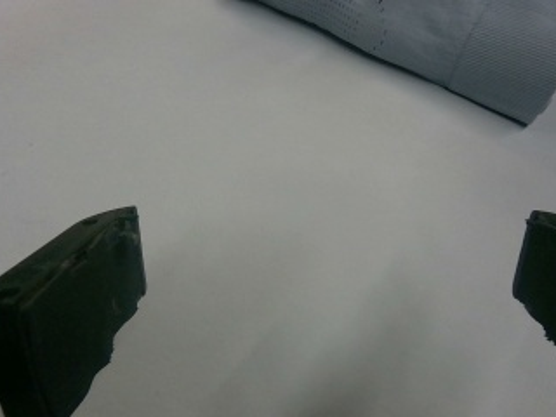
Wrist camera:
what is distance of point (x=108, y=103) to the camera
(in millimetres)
Estimated at 207 mm.
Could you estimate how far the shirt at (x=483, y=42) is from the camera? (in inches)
It's 8.2 in away.
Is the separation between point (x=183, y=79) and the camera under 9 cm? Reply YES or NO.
NO
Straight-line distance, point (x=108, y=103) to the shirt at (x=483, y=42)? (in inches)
Estimated: 8.4 in.
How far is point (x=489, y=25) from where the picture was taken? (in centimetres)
Somewhere near 20.6 cm.
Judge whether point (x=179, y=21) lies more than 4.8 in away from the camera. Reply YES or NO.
YES
